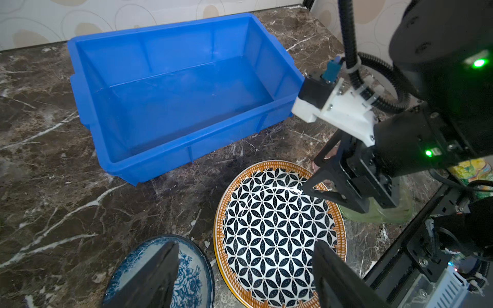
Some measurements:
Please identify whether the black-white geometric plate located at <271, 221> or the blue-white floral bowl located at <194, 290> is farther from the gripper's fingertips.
The black-white geometric plate
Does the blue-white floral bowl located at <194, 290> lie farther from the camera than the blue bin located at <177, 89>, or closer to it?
Closer
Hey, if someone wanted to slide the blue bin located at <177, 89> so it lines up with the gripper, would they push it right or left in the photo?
Right
